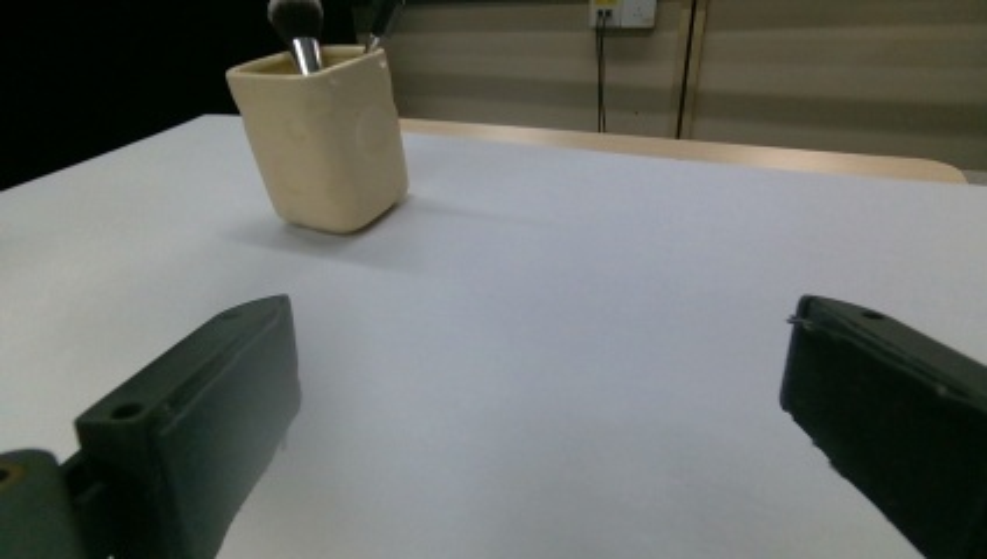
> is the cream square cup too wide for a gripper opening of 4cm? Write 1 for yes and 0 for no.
1
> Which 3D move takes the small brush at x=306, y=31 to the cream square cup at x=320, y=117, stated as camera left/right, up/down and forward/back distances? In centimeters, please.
right: 2.4cm; down: 7.2cm; back: 4.2cm
